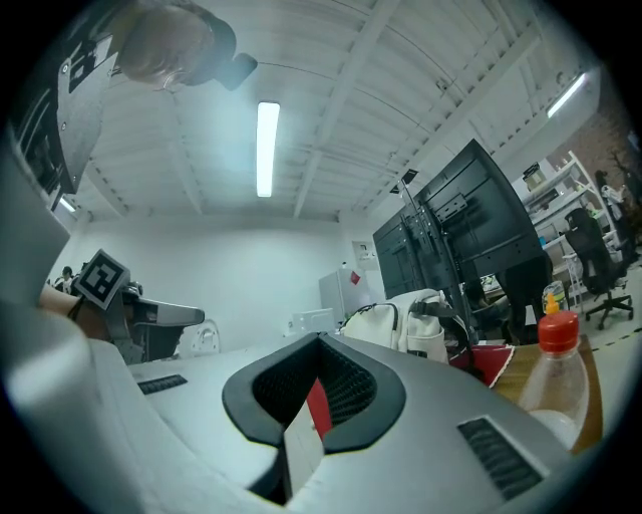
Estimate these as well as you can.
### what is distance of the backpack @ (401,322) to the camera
Approximately 352 mm.

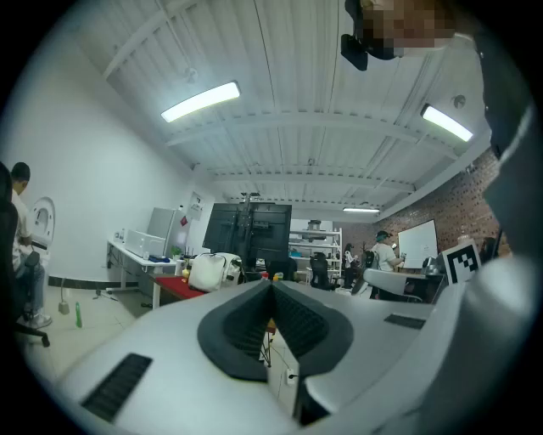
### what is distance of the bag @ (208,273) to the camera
Approximately 811 mm.

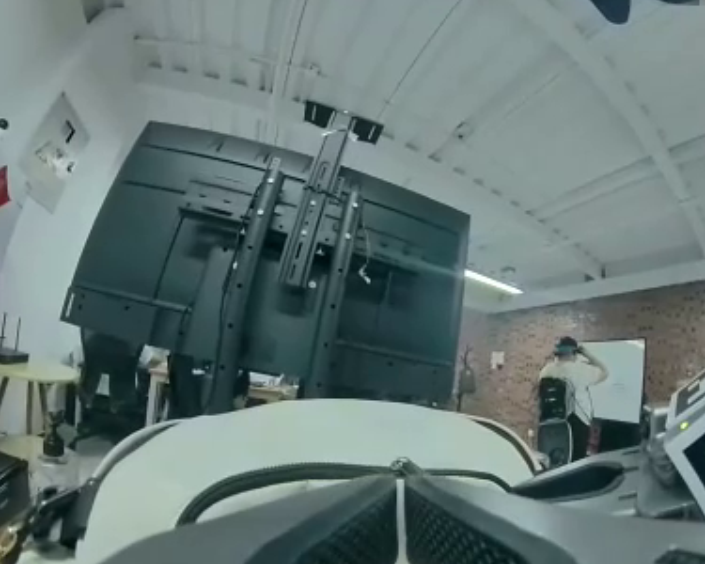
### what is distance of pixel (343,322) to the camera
Approximately 790 mm.

